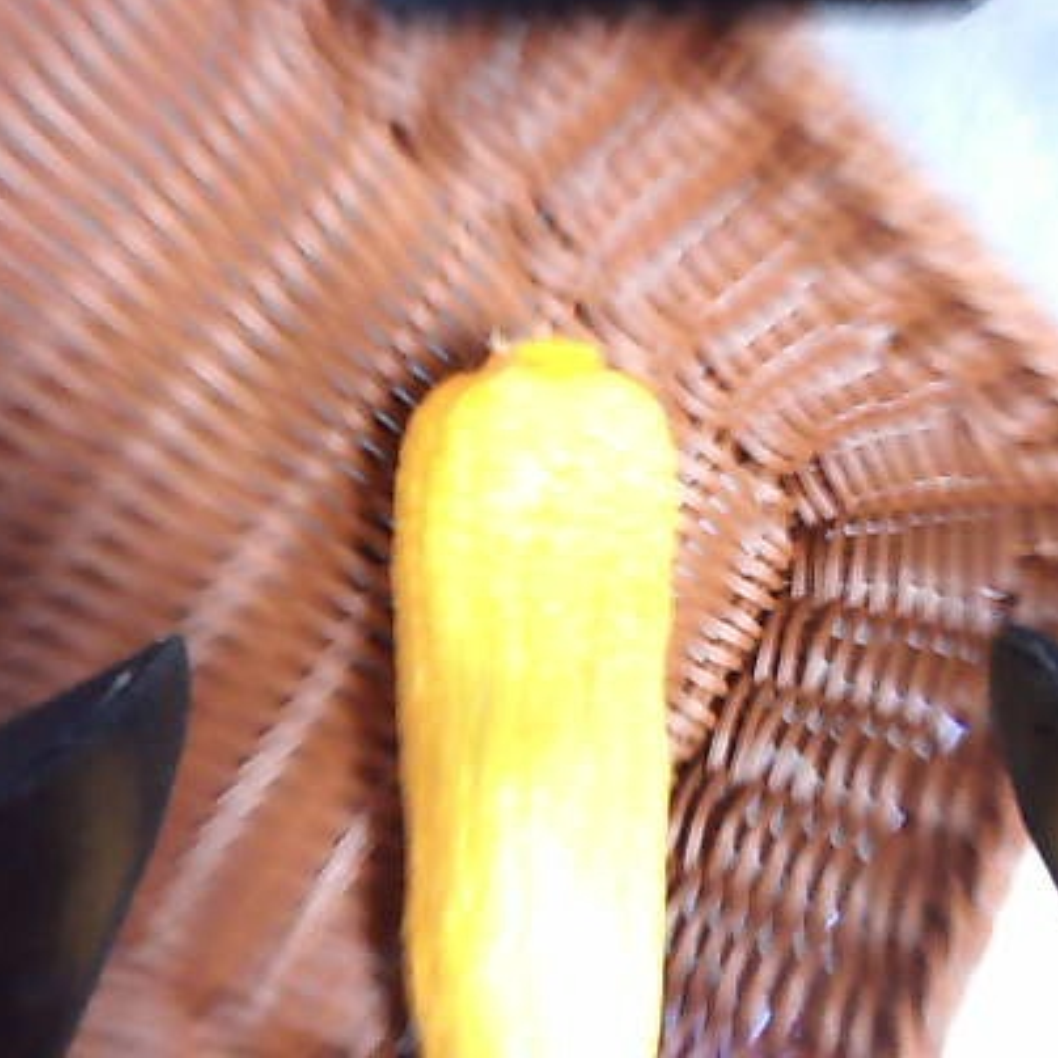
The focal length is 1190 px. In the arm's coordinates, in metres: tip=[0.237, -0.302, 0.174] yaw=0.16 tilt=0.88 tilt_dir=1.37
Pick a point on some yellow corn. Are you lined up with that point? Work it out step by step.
Yellow corn: at (535, 692)
Where the gripper would land if lowered straight down: (418, 780)
Gap right in the image ≈ 0.015 m
Gap up in the image ≈ 0.012 m
Image right, in the arm's axes = (cos(yaw), sin(yaw)) = (cos(0.16), sin(0.16)) = (0.987, 0.159)
Image up, in the arm's axes = (-sin(yaw), cos(yaw)) = (-0.159, 0.987)
Move = gap right × image right + gap up × image up = 0.015 × (0.987, 0.159) + 0.012 × (-0.159, 0.987) = (0.013, 0.014) m
Goal = tip + move = (0.237, -0.302) + (0.013, 0.014) = (0.250, -0.288) m
Length of the move = √(0.013² + 0.014²) = 0.019 m
Lined up (within 0.02 m)? 0.019 < 0.02, so yes
